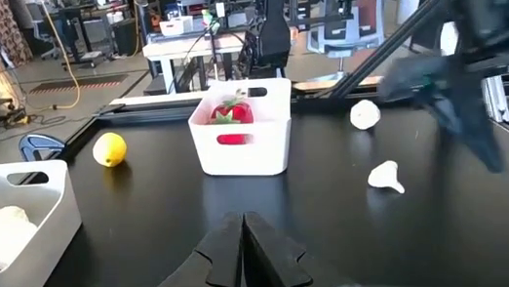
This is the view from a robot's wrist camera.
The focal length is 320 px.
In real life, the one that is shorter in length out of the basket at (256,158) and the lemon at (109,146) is the lemon.
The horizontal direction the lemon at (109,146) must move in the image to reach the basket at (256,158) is right.
